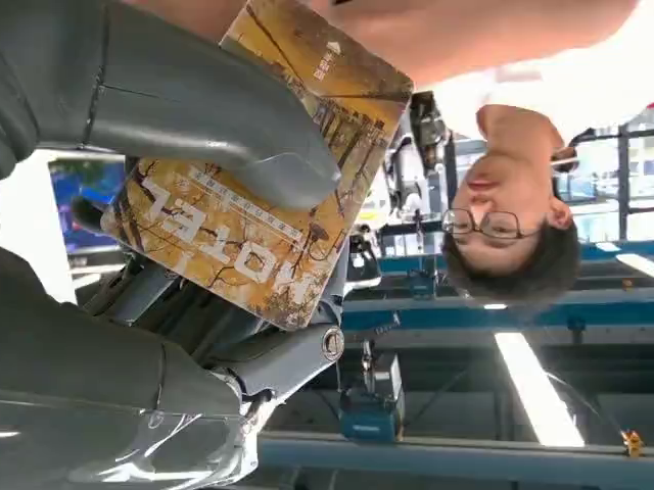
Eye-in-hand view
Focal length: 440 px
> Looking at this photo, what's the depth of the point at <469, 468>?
I'd say 217.5 cm.
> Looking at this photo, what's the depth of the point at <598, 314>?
I'd say 418.0 cm.
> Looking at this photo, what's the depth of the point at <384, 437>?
I'd say 210.8 cm.
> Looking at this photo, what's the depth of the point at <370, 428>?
I'd say 211.0 cm.
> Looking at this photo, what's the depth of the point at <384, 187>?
I'd say 198.2 cm.
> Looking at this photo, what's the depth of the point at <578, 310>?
I'd say 420.2 cm.
